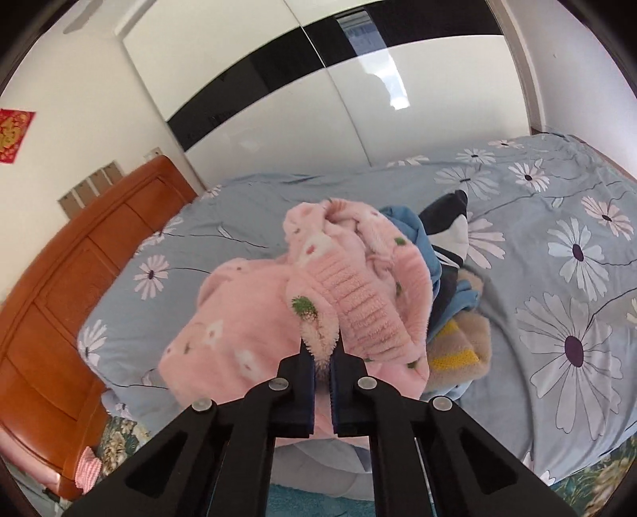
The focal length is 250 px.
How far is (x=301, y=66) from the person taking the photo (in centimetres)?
94.3

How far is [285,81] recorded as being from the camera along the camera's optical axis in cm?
102.4

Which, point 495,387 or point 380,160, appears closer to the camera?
point 495,387

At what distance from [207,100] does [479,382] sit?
1768 millimetres

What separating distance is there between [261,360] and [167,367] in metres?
0.171

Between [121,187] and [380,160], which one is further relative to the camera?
[380,160]

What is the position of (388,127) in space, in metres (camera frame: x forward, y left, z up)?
(1.098, -0.379, 0.768)

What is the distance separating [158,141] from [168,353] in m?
1.639

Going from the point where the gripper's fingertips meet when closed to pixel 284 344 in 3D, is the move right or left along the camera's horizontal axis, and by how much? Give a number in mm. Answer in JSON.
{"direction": "left", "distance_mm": 33}

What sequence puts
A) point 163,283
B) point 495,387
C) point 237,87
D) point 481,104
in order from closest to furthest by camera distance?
1. point 495,387
2. point 163,283
3. point 481,104
4. point 237,87

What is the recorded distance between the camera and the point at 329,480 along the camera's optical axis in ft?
0.799

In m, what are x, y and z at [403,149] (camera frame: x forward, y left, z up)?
(1.161, -0.471, 0.671)

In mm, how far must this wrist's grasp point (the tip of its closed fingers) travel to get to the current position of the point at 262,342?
119

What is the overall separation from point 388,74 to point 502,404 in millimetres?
1351

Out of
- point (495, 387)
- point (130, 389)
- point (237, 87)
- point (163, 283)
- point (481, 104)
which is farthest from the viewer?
point (237, 87)

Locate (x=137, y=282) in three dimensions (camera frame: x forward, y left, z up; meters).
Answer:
(0.676, 0.621, -0.037)

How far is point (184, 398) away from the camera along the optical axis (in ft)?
0.771

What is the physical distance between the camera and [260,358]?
0.222 metres

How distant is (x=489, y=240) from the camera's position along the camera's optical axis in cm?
42.4

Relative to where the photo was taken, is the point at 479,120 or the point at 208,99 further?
the point at 208,99

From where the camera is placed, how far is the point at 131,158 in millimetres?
1062

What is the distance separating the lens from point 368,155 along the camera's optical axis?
4.063 ft

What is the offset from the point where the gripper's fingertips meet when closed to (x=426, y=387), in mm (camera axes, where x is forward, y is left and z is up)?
(108, -125, -97)

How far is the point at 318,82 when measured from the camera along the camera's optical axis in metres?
0.991

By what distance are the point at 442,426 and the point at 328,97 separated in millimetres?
1384

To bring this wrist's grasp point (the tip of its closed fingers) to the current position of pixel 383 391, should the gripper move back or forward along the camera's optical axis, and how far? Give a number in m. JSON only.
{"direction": "back", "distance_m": 0.054}

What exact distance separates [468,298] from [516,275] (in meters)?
0.151
